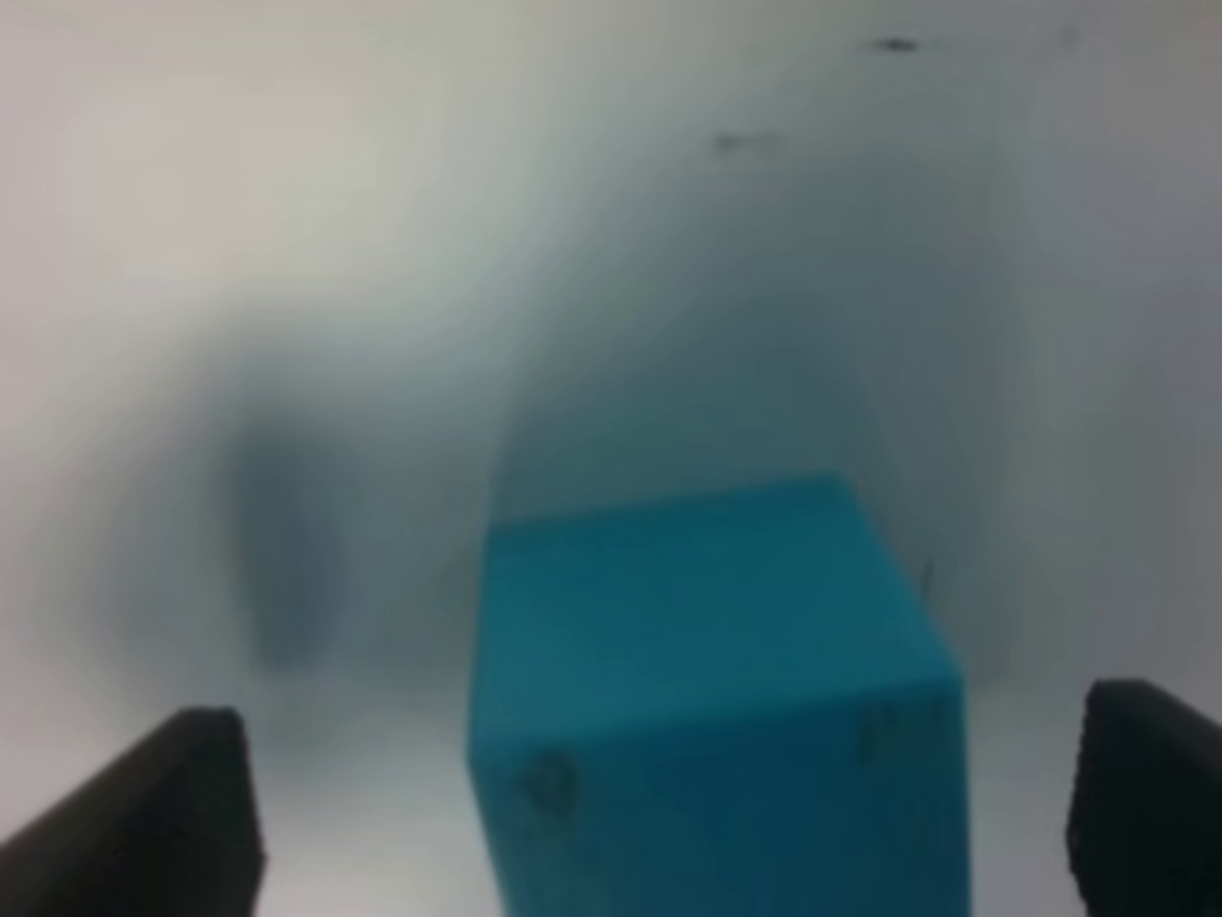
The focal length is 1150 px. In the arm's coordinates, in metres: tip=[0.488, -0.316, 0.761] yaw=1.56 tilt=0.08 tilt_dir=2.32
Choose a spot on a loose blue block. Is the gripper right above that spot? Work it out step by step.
Loose blue block: at (716, 688)
Going straight down, the gripper lands at: (651, 761)
Gap right in the picture ~ 0.003 m
Gap up in the picture ~ 0.021 m
Picture right, in the arm's axes = (cos(yaw), sin(yaw)) = (cos(1.56), sin(1.56)) = (0.011, 1.000)
Picture up, in the arm's axes = (-sin(yaw), cos(yaw)) = (-1.000, 0.011)
Move = gap right * picture right + gap up * picture up = 0.003 * (0.011, 1.000) + 0.021 * (-1.000, 0.011) = (-0.021, 0.003) m
New position = tip + move = (0.488, -0.316) + (-0.021, 0.003) = (0.467, -0.313) m
Length of the move = sqrt((-0.021)**2 + 0.003**2) = 0.021 m
Lined up (within 0.02 m)? 0.021 >= 0.02, so no
